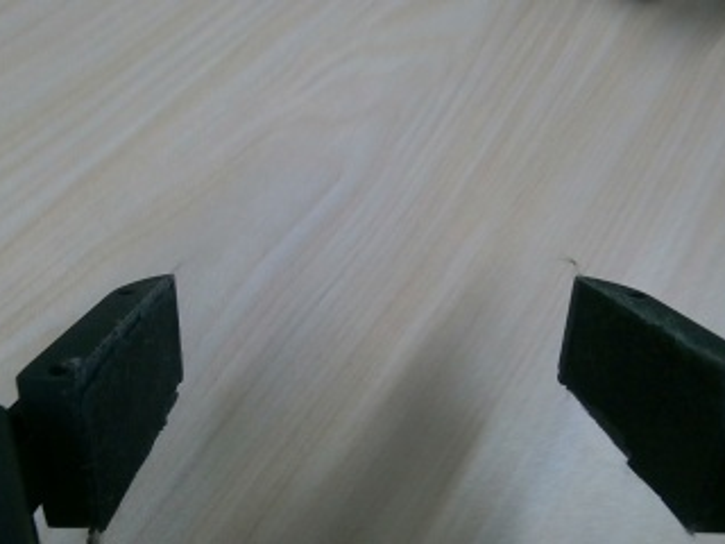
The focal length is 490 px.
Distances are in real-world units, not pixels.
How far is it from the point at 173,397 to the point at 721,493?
0.087 m

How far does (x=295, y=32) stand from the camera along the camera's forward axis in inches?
6.82

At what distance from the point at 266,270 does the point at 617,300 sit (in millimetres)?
86

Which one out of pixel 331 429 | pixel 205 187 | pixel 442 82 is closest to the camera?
pixel 331 429

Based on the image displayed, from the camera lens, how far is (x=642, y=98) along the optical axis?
0.175 meters

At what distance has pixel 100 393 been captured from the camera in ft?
0.218

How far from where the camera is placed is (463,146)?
15.9 centimetres

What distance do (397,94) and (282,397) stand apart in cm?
10.6

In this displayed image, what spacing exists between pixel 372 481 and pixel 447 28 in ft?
0.509

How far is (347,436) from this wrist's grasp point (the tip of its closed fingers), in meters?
0.034

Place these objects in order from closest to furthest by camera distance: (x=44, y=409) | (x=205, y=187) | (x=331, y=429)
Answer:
(x=44, y=409) < (x=331, y=429) < (x=205, y=187)

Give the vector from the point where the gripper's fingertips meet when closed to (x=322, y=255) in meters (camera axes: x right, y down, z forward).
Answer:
(-0.013, -0.012, 0.025)

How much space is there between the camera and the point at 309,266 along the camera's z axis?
13.7cm

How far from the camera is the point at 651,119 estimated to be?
0.171 metres

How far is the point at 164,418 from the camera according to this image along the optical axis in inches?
3.43

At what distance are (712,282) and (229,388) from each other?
5.47 inches

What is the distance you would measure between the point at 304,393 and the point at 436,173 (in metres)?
0.078

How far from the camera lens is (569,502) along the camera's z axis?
0.119m

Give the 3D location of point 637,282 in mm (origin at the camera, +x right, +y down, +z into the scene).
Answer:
(78, 3, 145)

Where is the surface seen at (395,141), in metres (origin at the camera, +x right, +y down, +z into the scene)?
(0.010, -0.041, 0.157)

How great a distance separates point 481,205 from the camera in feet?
0.495

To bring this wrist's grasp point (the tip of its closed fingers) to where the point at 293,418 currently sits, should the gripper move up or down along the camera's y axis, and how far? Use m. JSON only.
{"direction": "down", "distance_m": 0.028}

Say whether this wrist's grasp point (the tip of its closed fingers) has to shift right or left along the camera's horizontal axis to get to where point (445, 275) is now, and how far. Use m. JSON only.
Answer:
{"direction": "right", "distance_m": 0.021}

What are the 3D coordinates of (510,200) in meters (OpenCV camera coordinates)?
(0.045, -0.022, 0.152)

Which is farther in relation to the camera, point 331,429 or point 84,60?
point 84,60

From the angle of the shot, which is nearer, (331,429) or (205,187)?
(331,429)

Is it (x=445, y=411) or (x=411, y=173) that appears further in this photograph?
(x=411, y=173)
